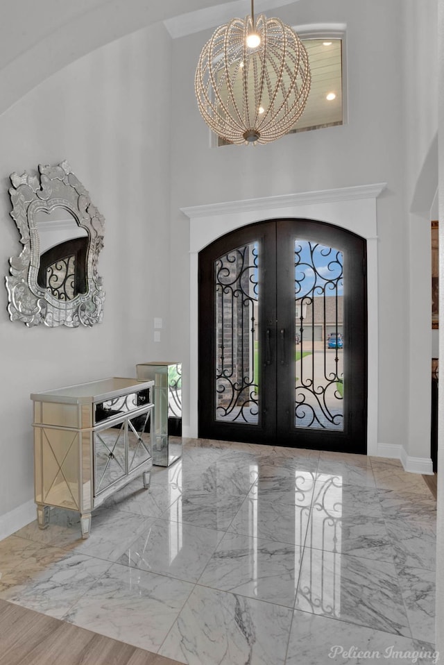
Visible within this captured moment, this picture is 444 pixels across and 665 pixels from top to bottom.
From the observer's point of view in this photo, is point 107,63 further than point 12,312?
Yes

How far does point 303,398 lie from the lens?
3670mm

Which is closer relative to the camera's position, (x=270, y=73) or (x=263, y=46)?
(x=263, y=46)

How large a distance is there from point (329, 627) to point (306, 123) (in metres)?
4.05

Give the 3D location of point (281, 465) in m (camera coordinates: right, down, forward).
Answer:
(0.52, 1.15, 3.19)

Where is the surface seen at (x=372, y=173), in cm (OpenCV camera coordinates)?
(140, -149, 344)

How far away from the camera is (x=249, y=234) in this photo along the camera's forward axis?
3.83 m

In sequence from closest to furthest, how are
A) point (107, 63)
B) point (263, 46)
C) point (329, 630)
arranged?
point (329, 630), point (263, 46), point (107, 63)

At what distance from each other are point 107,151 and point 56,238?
3.44 feet

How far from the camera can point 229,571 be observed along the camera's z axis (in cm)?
179

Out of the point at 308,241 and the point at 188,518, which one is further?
the point at 308,241

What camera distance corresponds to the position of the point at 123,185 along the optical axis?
3275mm

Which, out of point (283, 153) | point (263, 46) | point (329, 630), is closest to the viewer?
point (329, 630)

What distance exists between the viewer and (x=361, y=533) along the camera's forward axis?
83.7 inches

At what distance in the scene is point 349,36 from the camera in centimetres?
354

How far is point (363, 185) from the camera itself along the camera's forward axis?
3.39m

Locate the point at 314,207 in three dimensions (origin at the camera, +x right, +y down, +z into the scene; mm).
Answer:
(905, -1217, 3590)

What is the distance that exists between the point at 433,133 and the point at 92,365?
2.69m

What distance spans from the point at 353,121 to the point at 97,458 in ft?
12.0

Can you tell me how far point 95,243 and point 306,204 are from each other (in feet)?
6.74

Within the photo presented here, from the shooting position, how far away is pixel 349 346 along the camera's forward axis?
3.54 m

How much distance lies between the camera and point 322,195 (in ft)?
11.6

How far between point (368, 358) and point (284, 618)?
2.44m
